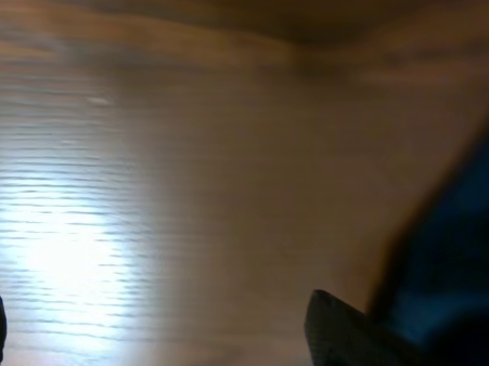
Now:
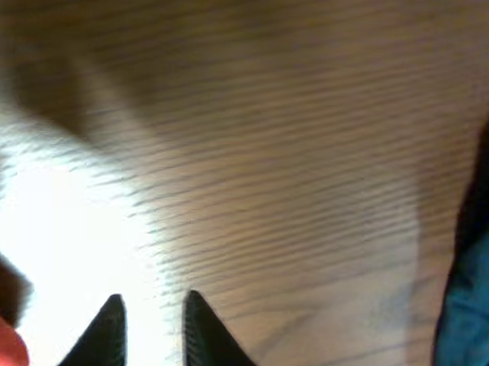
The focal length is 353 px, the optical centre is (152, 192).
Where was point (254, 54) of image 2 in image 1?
[210, 149]
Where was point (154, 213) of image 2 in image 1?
[118, 243]
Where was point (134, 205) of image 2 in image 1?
[105, 233]
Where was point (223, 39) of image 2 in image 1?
[189, 135]
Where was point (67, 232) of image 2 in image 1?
[52, 241]
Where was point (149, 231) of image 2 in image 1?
[111, 255]
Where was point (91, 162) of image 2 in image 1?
[80, 197]
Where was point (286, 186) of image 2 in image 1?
[223, 247]
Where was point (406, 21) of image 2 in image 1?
[330, 149]
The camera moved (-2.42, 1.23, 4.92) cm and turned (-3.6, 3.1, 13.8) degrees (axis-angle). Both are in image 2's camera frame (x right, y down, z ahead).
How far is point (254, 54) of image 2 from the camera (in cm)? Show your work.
Same point in image 1: (210, 149)
Lens distortion: small
Corrected for the turn = (210, 149) rotated by (3.6, -3.1, -13.8) degrees = (177, 116)
Disparity in x = 177 − 254 = -77 px
Pixels from centre = 177 − 152 = 25 px
Depth = (focal length × move right − pixels from centre × move ahead) / disparity = (353 × (-2.42) − 25 × 4.92) / (-77) = (-854.26 − 123) / (-77) = -977.26 / (-77) = 12.7 cm
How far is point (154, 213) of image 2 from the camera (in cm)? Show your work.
Same point in image 1: (118, 243)
Lens distortion: small
Corrected for the turn = (118, 243) rotated by (3.6, -3.1, -13.8) degrees = (110, 230)
Disparity in x = 110 − 154 = -44 px
Pixels from centre = 110 − 152 = -42 px
Depth = (focal length × move right − pixels from centre × move ahead) / disparity = (353 × (-2.42) − (-42) × 4.92) / (-44) = (-854.26 − (-206.64)) / (-44) = -647.62 / (-44) = 14.7 cm
